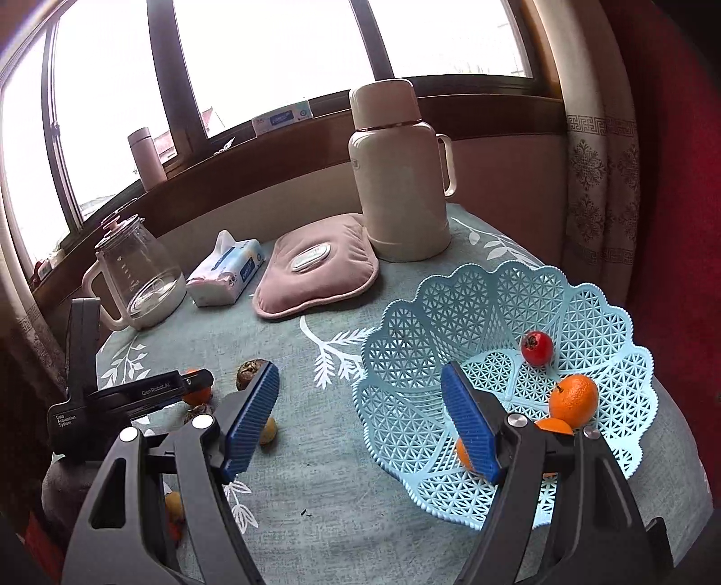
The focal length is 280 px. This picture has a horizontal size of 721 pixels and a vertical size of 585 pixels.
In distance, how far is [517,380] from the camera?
18.9 centimetres

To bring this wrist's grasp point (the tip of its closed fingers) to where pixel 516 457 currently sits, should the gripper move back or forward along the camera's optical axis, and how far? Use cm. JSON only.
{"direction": "back", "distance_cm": 7.3}

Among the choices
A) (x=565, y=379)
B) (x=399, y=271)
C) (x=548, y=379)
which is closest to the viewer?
(x=565, y=379)

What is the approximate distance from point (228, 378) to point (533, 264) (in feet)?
1.25

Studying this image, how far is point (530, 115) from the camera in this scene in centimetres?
52.1

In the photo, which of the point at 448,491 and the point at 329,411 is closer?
the point at 448,491

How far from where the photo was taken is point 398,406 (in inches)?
7.11

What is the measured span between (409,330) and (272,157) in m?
0.48

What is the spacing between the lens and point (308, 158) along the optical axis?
527mm

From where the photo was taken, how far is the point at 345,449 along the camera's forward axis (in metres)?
0.18

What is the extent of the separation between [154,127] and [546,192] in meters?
1.17

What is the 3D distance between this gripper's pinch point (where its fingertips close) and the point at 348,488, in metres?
0.10

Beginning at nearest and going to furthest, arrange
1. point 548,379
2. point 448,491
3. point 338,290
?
point 448,491 → point 548,379 → point 338,290

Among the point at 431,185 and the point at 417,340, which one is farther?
the point at 431,185

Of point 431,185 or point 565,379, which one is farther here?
point 431,185

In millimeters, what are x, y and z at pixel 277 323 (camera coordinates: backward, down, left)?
(-324, 34, 96)

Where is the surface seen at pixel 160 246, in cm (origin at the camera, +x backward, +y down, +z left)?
(-42.5, -9.3, 37.6)

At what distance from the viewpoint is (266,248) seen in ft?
1.73

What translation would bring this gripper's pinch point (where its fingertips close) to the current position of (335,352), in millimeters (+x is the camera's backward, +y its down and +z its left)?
(-137, 19, 22)

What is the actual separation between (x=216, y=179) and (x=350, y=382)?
525mm

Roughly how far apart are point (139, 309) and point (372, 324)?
1.433ft

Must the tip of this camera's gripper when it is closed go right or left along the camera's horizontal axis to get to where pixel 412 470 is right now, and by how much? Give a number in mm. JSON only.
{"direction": "right", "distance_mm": 30}

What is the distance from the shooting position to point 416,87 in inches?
21.96

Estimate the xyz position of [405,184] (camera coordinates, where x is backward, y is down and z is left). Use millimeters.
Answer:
(-324, -138, -60)

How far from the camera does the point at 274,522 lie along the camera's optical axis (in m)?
0.14

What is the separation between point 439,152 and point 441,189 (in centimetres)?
5.2

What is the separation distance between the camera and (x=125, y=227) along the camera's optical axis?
0.34m
